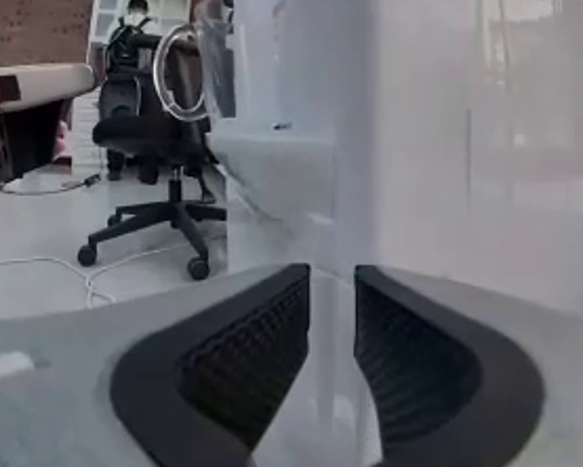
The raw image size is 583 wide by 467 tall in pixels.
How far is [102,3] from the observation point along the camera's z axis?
7.932ft

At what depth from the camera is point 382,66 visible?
0.335 ft

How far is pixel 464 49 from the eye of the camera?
0.369ft

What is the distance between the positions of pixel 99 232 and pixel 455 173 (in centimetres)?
116.3

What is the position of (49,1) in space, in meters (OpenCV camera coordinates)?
(-2.722, -2.164, 2.382)

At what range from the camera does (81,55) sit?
2697 millimetres

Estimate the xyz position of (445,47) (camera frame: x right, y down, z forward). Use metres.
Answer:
(0.066, -0.075, 0.108)

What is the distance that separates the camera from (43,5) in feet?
7.81

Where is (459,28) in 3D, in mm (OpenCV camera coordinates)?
(76, -87, 108)

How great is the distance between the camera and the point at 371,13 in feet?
0.31

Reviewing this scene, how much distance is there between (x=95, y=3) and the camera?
2399 mm

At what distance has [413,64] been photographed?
10.5 centimetres

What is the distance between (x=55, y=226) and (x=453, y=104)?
170.6 cm

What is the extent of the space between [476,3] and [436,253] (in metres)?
0.12

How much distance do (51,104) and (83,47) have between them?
359.7 cm

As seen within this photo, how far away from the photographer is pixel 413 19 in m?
0.10
